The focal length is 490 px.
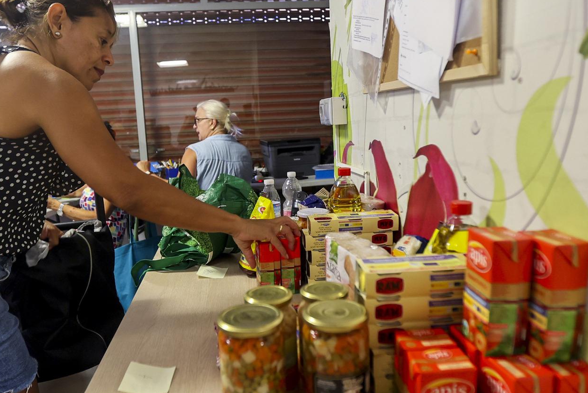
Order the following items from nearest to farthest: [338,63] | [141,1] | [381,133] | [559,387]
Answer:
[559,387]
[381,133]
[338,63]
[141,1]

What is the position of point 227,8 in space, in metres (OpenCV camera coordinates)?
(-0.64, -1.76, 4.69)

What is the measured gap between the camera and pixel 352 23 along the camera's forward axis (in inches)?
68.6

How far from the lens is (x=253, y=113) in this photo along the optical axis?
16.7 feet

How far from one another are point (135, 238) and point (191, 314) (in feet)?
3.72

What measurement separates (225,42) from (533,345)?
4.68 metres

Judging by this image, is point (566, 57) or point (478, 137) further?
point (478, 137)

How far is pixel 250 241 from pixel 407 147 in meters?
0.50

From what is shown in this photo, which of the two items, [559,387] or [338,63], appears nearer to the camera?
[559,387]

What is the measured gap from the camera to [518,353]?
727 millimetres

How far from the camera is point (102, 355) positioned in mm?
1409

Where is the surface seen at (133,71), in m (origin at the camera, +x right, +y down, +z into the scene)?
(-1.55, -1.20, 4.68)

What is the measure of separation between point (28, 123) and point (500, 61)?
0.94 meters

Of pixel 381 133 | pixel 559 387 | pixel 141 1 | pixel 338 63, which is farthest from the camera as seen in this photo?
pixel 141 1

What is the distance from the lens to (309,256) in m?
1.35

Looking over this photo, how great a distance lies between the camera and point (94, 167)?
1.01m

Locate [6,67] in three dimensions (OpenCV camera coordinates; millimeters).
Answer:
(-615, -275, 1020)

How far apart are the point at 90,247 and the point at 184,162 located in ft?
7.06

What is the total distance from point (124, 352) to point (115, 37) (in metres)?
0.85

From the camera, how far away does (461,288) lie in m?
0.82

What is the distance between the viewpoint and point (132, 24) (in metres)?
4.58

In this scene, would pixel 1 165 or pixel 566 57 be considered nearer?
pixel 566 57

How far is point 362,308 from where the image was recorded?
742mm
